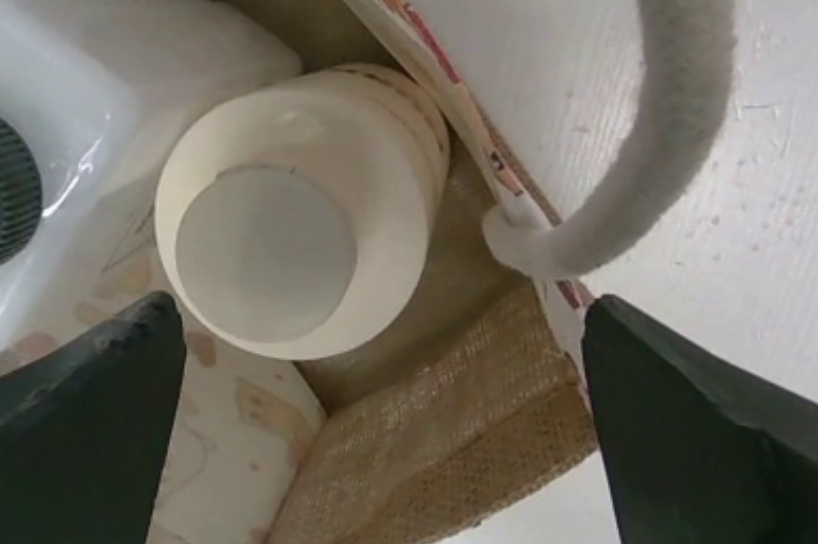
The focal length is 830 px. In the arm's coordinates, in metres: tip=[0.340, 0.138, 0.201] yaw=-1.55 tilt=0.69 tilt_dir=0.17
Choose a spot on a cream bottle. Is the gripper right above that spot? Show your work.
Cream bottle: at (285, 238)
Going straight down, the gripper lands at: (411, 242)
Offset right in the image ≈ -0.026 m
Offset up in the image ≈ 0.006 m
Image right, in the arm's axes = (cos(yaw), sin(yaw)) = (cos(-1.55), sin(-1.55)) = (0.021, -1.000)
Image up, in the arm's axes = (-sin(yaw), cos(yaw)) = (1.000, 0.021)
Move = offset right × image right + offset up × image up = -0.026 × (0.021, -1.000) + 0.006 × (1.000, 0.021) = (0.005, 0.026) m
Target = tip + move = (0.340, 0.138) + (0.005, 0.026) = (0.345, 0.164) m
Distance to move = √(0.005² + 0.026²) = 0.026 m
Lined up (within 0.02 m)? 0.026 ≥ 0.02, so no
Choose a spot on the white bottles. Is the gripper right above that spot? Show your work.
White bottles: at (30, 87)
Going straight down, the gripper lands at: (411, 242)
Offset right in the image ≈ -0.076 m
Offset up in the image ≈ 0.039 m
Image right, in the arm's axes = (cos(yaw), sin(yaw)) = (cos(-1.55), sin(-1.55)) = (0.021, -1.000)
Image up, in the arm's axes = (-sin(yaw), cos(yaw)) = (1.000, 0.021)
Move = offset right × image right + offset up × image up = -0.076 × (0.021, -1.000) + 0.039 × (1.000, 0.021) = (0.037, 0.077) m
Target = tip + move = (0.340, 0.138) + (0.037, 0.077) = (0.377, 0.215) m
Distance to move = √(0.037² + 0.077²) = 0.085 m
Lined up (within 0.02 m)? 0.085 ≥ 0.02, so no
